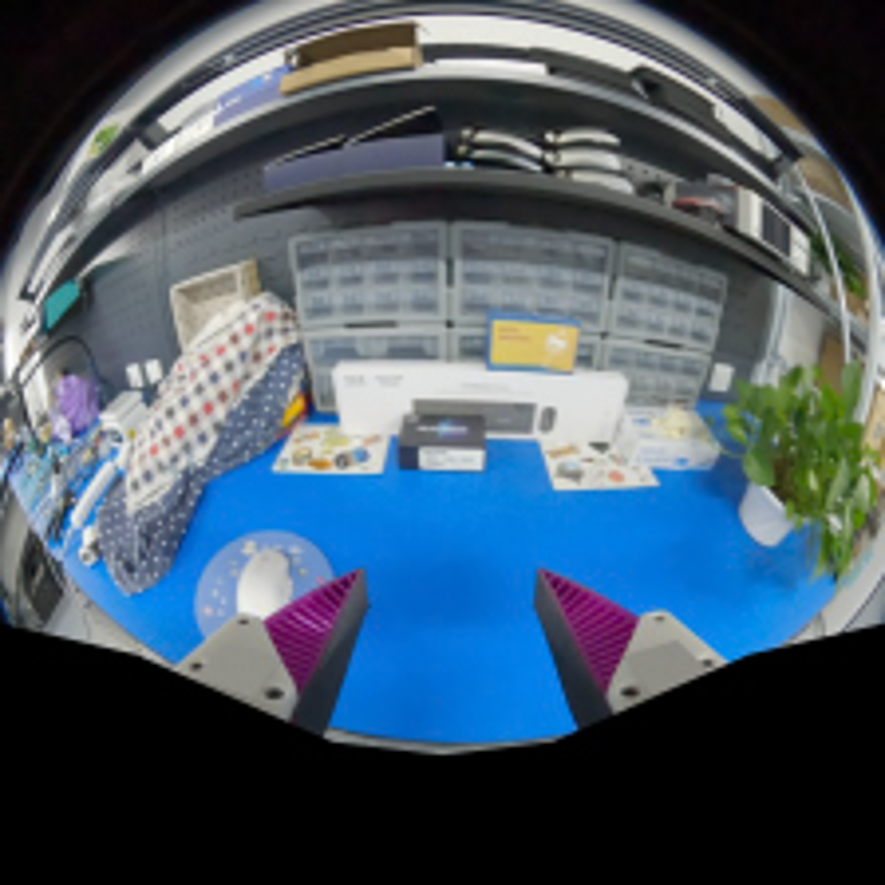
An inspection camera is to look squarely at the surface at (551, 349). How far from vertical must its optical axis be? Approximately 88 degrees.
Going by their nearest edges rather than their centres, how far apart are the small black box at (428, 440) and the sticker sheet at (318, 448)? Approximately 33 mm.
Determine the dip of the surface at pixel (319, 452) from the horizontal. Approximately 1 degree.
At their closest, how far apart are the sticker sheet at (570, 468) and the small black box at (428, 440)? Approximately 110 mm.
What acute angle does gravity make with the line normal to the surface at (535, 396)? Approximately 88 degrees.
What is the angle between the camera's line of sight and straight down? Approximately 53 degrees.
